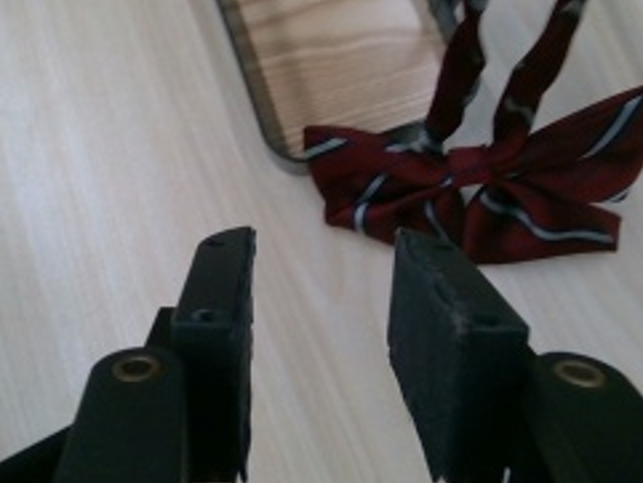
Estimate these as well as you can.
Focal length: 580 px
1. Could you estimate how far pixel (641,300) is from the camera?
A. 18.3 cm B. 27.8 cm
B
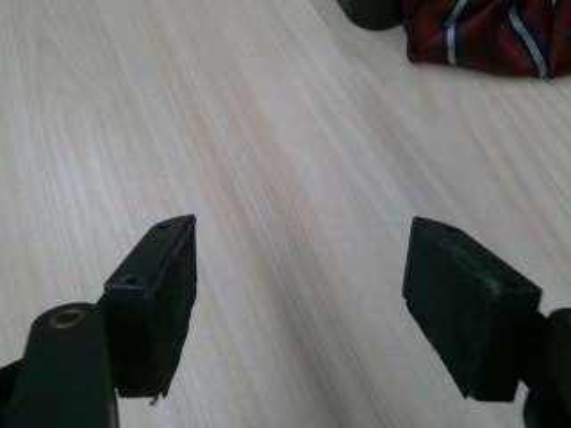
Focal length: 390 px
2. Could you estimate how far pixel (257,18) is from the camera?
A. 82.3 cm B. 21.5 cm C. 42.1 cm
B
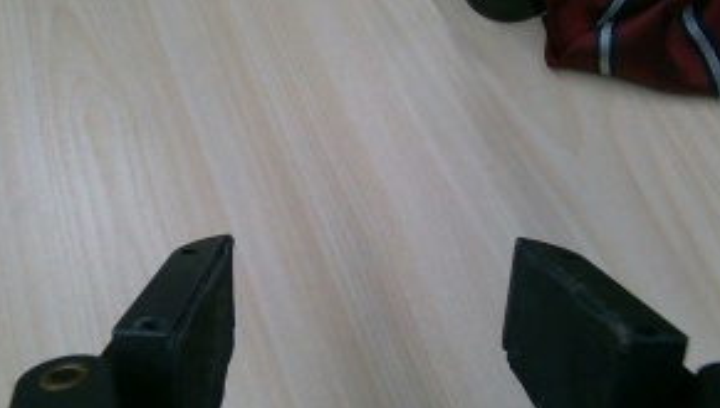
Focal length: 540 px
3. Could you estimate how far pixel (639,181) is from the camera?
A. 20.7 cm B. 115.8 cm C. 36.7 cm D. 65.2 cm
A
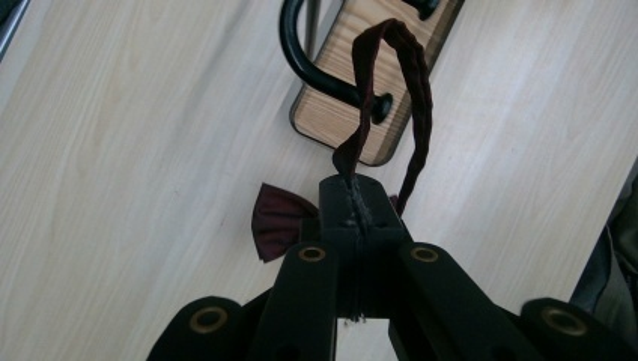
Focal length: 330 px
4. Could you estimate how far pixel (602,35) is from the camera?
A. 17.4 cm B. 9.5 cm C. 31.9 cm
C
